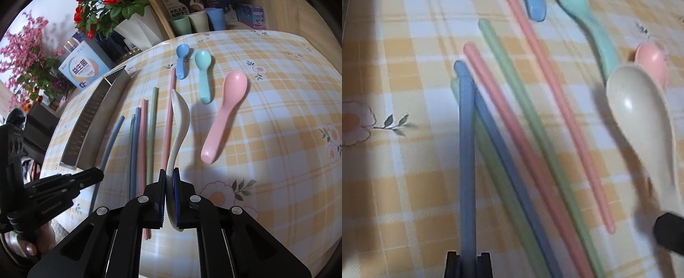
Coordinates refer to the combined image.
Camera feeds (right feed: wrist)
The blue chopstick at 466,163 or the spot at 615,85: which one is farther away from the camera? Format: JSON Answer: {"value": "spot at 615,85"}
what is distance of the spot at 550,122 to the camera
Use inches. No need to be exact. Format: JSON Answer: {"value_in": 8}
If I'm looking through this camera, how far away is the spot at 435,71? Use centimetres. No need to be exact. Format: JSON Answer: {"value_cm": 20}
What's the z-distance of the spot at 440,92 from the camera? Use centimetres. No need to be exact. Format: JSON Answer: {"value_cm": 19}
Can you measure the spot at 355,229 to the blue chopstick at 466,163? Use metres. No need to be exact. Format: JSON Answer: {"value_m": 0.07}
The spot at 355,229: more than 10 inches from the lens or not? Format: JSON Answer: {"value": false}
